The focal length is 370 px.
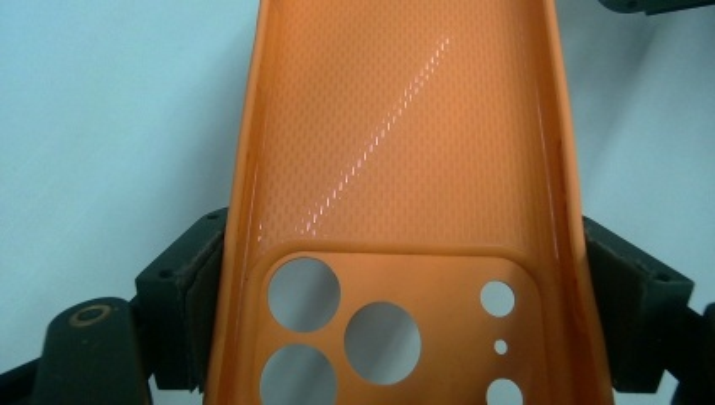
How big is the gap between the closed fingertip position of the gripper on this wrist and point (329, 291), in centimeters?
4.9

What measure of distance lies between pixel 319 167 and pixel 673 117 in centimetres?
18.6

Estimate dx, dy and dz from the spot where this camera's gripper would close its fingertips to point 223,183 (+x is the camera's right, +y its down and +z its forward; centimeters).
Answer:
(-6.7, -1.5, 4.2)

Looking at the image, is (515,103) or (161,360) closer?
(161,360)

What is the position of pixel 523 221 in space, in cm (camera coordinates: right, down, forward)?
(3.9, 0.5, 8.4)

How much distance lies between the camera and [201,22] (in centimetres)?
17.4

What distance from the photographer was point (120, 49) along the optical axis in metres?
0.168

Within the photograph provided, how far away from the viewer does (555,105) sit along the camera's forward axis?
89 mm

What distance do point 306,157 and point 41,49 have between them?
165 mm

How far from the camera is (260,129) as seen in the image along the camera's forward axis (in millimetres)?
88

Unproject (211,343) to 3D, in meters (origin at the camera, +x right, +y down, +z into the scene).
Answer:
(-0.029, 0.028, 0.073)

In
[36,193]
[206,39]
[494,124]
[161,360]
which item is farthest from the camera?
[206,39]

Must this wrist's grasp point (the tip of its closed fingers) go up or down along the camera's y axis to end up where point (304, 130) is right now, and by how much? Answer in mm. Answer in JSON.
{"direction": "up", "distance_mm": 24}

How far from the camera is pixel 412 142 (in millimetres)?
89

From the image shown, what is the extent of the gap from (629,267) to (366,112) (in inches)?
2.52

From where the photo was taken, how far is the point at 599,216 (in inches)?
6.26

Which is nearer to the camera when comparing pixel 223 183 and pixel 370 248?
pixel 370 248

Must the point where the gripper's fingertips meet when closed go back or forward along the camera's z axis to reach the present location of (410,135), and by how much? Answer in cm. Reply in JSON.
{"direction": "back", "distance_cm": 2.3}

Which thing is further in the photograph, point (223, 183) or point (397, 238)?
point (223, 183)

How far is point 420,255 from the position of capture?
7.9cm

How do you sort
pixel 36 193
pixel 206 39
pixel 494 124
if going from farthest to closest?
pixel 206 39 > pixel 36 193 > pixel 494 124

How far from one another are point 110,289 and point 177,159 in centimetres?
5.8

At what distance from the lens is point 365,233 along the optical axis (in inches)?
3.19

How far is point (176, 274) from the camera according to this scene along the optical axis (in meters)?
0.063

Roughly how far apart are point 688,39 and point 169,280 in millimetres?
255

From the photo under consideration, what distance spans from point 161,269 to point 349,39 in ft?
0.239

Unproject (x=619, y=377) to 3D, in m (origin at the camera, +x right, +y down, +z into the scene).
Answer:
(0.048, 0.032, 0.066)
